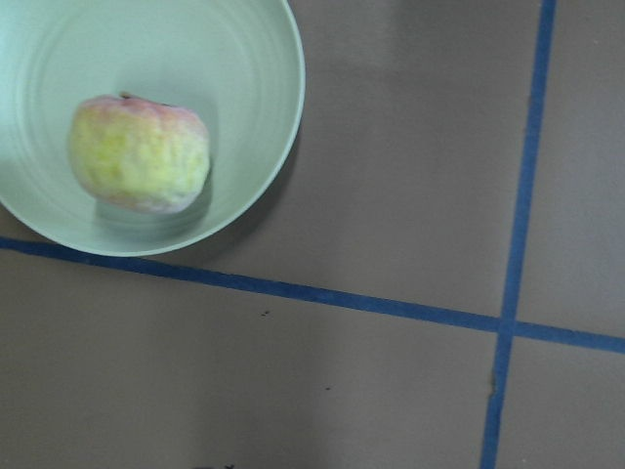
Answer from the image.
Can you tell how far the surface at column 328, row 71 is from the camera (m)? 0.313 m
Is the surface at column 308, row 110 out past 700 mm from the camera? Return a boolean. False
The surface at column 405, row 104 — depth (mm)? 309 mm
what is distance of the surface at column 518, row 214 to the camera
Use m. 0.303 m
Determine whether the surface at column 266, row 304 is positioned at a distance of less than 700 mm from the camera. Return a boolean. True
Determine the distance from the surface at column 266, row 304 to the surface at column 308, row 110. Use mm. 136 mm
